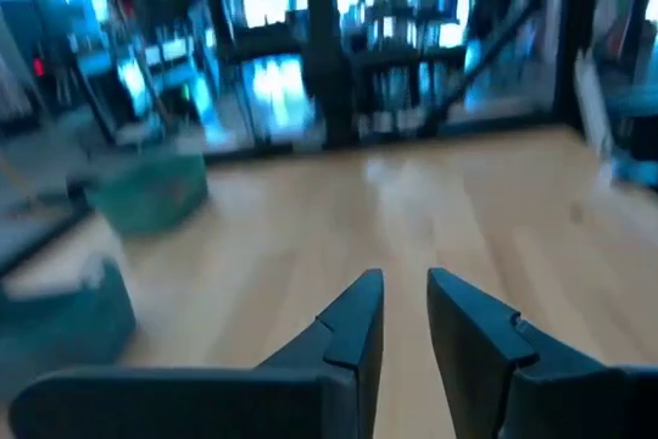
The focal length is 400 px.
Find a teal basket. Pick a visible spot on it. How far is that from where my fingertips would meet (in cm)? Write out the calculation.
Where the fingertips would meet: at (407, 293), depth ≈ 11.0 cm
Teal basket: at (144, 201), depth ≈ 46.6 cm
Forward = object depth − fingertip depth = 46.6 − 11.0 = 35.6 cm
Right of the fingertips ≈ -27.9 cm
Down from the fingertips ≈ -4.6 cm
Total distance = √(forward² + right² + down²) = √(35.6² + (-27.9)² + (-4.6)²) = 45.5 cm
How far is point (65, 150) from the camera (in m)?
4.239
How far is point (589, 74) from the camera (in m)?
0.547
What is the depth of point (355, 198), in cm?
49.6
